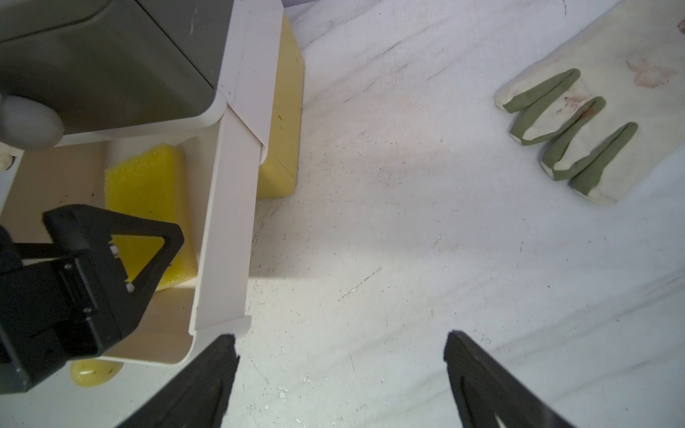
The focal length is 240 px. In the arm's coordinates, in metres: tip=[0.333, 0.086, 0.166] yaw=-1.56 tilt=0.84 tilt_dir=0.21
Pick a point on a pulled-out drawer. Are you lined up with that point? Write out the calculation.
Pulled-out drawer: pixel (222, 222)
Spot straight below the gripper: (372, 321)
Error right in the image ≈ -0.089 m
Error up in the image ≈ 0.062 m
Image right, in the arm's axes = (cos(yaw), sin(yaw)) = (cos(-1.56), sin(-1.56)) = (0.011, -1.000)
Image up, in the arm's axes = (-sin(yaw), cos(yaw)) = (1.000, 0.011)
Move = error right × image right + error up × image up = -0.089 × (0.011, -1.000) + 0.062 × (1.000, 0.011) = (0.061, 0.090) m
New position = tip + move = (0.333, 0.086) + (0.061, 0.090) = (0.394, 0.176) m
Distance to move = √(0.061² + 0.090²) = 0.109 m
Lined up (within 0.02 m)? 0.109 ≥ 0.02, so no
